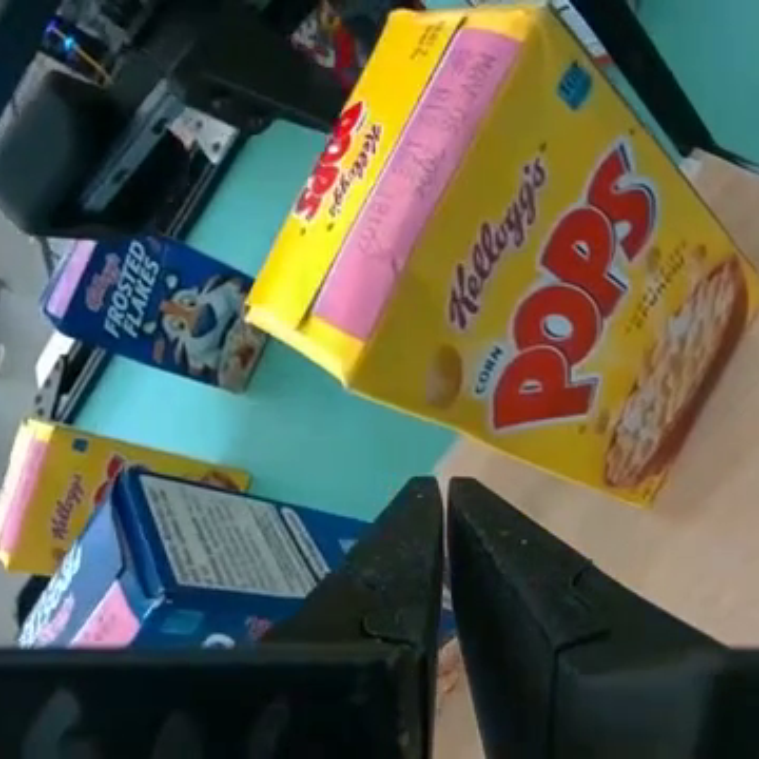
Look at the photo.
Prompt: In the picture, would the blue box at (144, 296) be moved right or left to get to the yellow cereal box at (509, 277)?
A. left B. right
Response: B

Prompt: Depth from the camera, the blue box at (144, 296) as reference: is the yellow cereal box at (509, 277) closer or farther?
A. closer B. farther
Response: A

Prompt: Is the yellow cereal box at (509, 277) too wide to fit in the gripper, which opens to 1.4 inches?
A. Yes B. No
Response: A

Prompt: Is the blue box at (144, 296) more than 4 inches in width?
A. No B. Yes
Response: A

